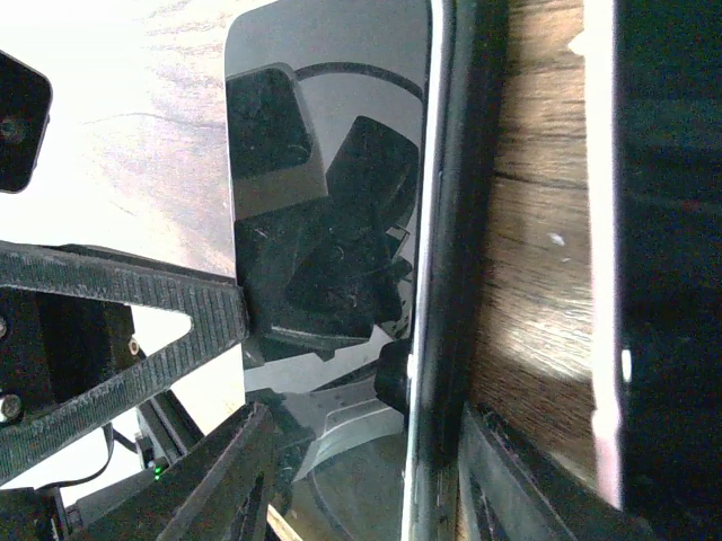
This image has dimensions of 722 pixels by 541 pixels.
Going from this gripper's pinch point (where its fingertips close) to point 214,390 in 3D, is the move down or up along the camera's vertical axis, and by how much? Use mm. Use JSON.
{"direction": "down", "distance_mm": 30}

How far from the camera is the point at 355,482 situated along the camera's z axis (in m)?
0.107

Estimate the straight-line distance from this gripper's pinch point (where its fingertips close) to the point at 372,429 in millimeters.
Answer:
6

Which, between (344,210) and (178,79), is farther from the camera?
(178,79)

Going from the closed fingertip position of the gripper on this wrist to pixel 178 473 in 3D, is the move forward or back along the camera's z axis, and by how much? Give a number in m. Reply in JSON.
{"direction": "back", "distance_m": 0.033}

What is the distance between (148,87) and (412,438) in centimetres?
21.9

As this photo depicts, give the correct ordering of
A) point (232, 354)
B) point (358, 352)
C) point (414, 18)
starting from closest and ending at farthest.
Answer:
point (414, 18) < point (358, 352) < point (232, 354)

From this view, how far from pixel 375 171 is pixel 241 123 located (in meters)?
0.043

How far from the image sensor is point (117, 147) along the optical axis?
0.296 metres

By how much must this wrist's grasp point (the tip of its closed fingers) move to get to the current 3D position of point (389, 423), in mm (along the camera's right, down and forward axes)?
(5, -1, 1)

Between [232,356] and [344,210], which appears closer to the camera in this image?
[344,210]

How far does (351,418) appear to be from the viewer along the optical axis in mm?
104

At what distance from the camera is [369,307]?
3.74 inches

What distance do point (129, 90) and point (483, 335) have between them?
25.4cm

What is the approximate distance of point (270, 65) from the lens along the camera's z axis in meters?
0.101

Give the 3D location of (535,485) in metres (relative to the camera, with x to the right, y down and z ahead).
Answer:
(0.025, 0.030, 0.061)

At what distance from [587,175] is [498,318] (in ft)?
0.104

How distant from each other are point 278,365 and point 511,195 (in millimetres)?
73

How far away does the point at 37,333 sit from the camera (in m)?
0.122

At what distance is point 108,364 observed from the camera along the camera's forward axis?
0.136 m

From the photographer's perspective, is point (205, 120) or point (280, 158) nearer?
point (280, 158)

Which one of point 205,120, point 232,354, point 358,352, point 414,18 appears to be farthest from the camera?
point 232,354

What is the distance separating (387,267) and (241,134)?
53 mm

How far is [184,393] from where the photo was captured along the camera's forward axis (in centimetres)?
28.6

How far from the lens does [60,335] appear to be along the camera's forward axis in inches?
5.11

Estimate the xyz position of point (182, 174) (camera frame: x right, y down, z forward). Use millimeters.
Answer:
(-84, -46, 209)

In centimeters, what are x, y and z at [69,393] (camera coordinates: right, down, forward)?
(-8.7, 3.7, 13.1)
